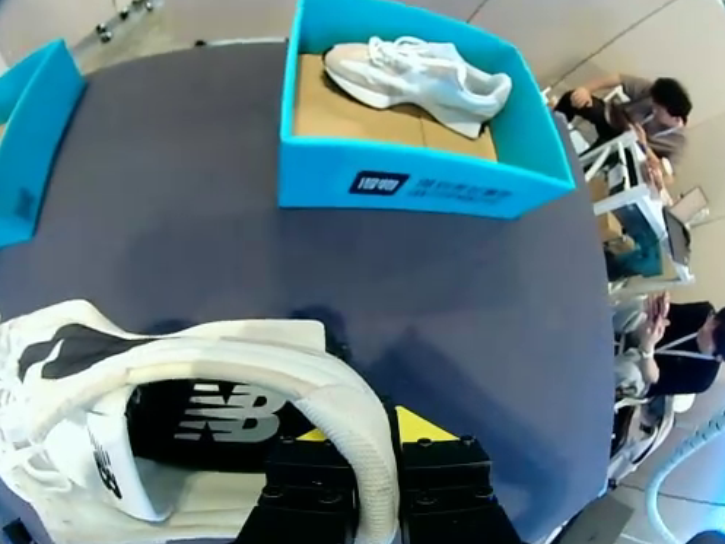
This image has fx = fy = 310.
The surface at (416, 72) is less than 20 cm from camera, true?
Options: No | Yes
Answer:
No
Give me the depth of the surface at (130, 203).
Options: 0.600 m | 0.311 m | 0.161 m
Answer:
0.311 m
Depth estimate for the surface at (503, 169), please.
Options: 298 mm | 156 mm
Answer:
298 mm
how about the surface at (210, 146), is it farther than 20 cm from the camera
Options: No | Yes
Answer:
Yes
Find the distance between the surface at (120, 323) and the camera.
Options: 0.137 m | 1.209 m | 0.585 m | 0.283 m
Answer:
0.283 m
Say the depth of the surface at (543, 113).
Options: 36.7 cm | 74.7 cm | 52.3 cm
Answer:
36.7 cm
